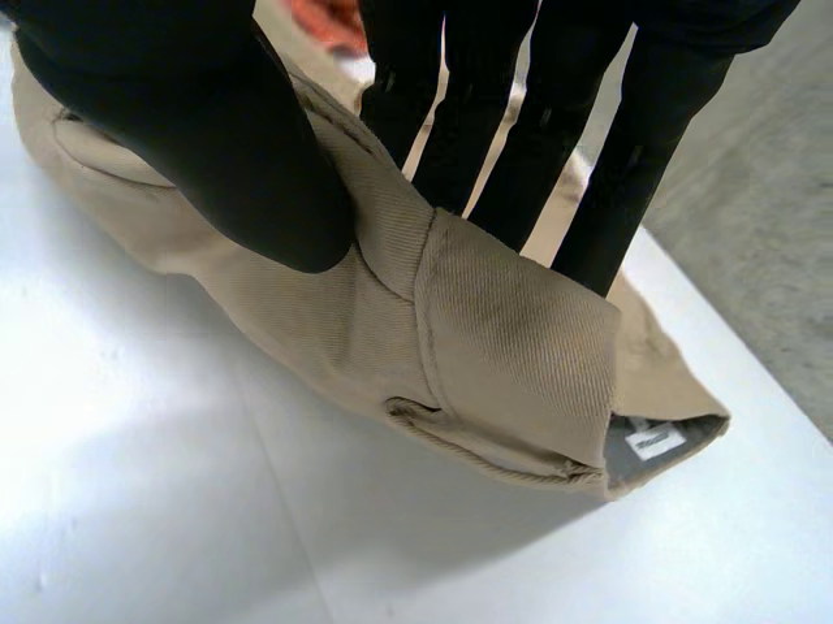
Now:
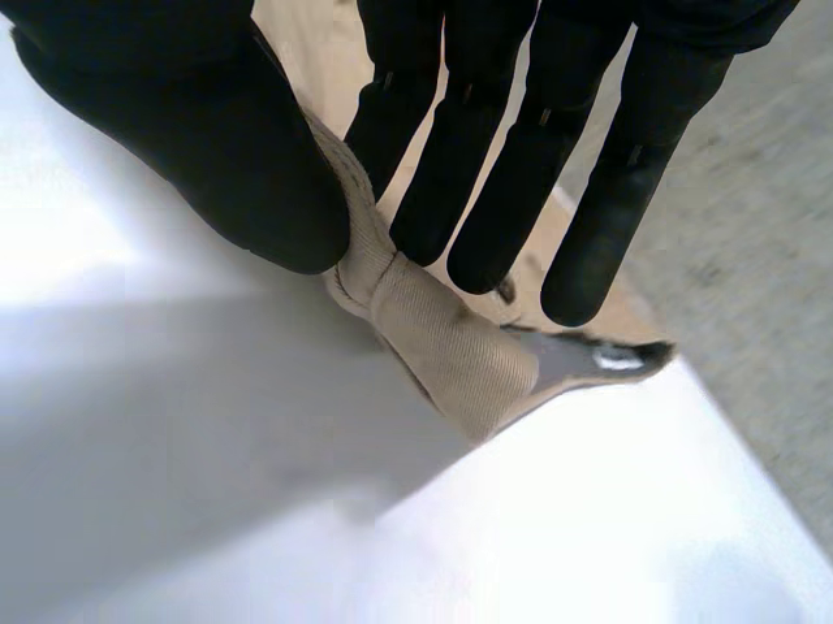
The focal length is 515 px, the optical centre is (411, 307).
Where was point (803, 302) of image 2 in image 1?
out of view
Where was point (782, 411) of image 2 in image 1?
out of view
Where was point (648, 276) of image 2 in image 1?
[759, 328]
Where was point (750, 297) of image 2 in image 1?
out of view
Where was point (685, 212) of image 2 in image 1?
[796, 261]
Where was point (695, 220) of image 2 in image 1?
[809, 269]
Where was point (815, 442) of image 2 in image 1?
out of view
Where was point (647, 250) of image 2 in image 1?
[756, 301]
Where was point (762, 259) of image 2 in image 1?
out of view
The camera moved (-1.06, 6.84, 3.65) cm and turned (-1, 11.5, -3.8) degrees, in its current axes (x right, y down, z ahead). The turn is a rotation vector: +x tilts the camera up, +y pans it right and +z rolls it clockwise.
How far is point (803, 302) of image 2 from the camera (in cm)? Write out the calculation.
Same point in image 1: out of view, so can't triangulate
Depth by eye ≈ 49.3 cm
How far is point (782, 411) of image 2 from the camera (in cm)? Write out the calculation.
Same point in image 1: out of view, so can't triangulate
Depth by eye ≈ 51.0 cm
